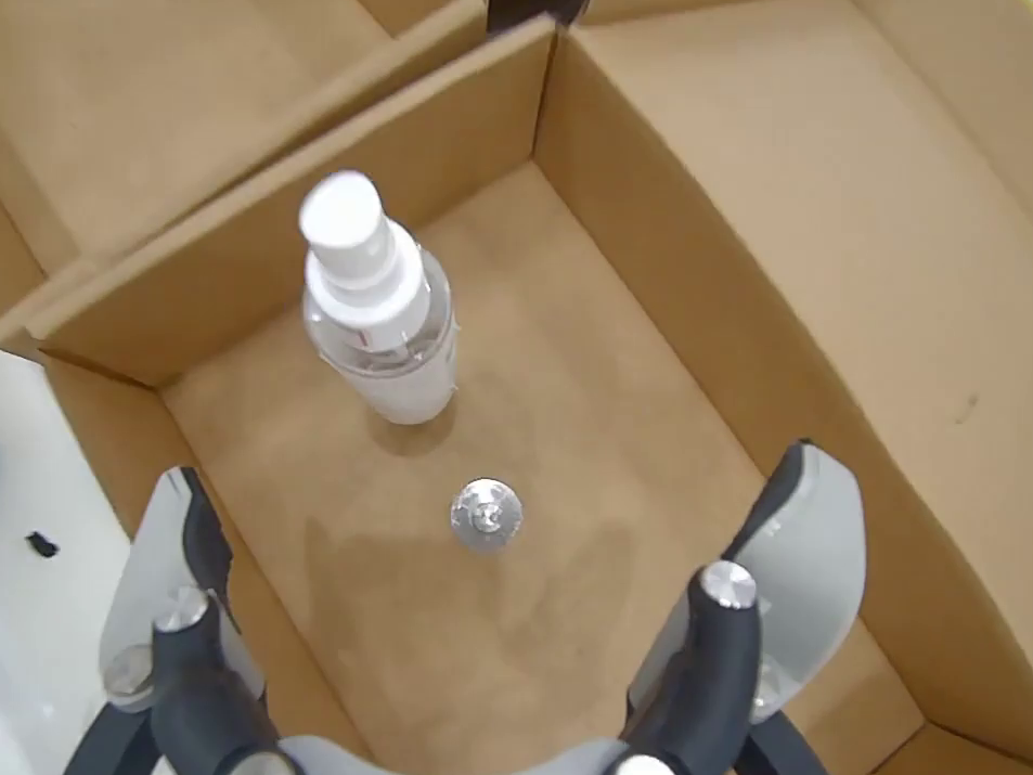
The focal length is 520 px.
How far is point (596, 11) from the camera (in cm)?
17.4
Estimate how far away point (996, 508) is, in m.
0.16
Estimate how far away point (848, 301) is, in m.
0.17
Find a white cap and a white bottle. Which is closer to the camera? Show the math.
White cap: pixel (347, 230), depth ≈ 9.0 cm
White bottle: pixel (376, 305), depth ≈ 11.2 cm
Depths: 9.0 < 11.2
Closer: white cap
